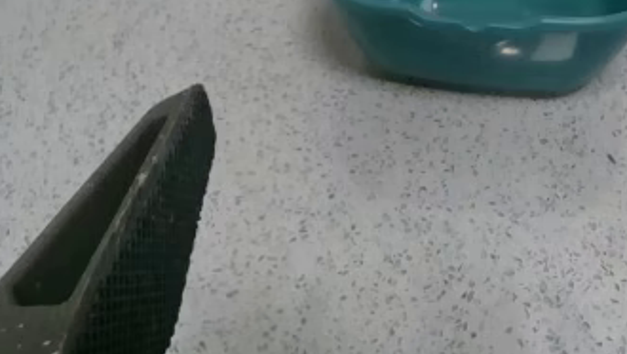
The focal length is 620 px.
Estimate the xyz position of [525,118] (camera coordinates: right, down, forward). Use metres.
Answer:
(0.124, -0.034, 0.344)

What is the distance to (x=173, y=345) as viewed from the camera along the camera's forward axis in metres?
0.287

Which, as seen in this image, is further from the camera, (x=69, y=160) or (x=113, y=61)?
(x=113, y=61)

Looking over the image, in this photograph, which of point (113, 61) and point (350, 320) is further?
point (113, 61)

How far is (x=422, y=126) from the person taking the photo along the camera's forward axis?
0.351 meters

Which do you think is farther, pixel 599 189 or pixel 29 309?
pixel 599 189

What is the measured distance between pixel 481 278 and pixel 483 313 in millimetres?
18

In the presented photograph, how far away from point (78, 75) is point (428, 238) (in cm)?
25.7

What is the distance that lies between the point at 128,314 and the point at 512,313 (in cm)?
22.1

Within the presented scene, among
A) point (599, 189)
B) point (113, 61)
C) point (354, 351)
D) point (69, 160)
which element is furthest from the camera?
point (113, 61)

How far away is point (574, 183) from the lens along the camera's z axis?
1.021 feet

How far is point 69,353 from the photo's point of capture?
75 millimetres

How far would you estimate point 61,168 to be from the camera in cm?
36.6

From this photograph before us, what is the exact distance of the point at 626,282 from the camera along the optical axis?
27.3 cm

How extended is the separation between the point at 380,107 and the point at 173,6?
190 millimetres

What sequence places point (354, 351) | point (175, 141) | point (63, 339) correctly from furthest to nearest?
point (354, 351) → point (175, 141) → point (63, 339)

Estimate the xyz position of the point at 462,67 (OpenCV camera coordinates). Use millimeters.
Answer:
(85, -62, 336)

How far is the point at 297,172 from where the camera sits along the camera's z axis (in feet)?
1.118

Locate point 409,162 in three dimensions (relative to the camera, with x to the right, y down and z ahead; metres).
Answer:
(0.054, -0.008, 0.336)

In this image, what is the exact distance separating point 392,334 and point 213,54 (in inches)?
9.04

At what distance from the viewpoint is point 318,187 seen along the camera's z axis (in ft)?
1.093

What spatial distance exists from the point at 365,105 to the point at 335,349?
5.95 inches

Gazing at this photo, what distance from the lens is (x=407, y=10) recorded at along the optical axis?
0.998 feet
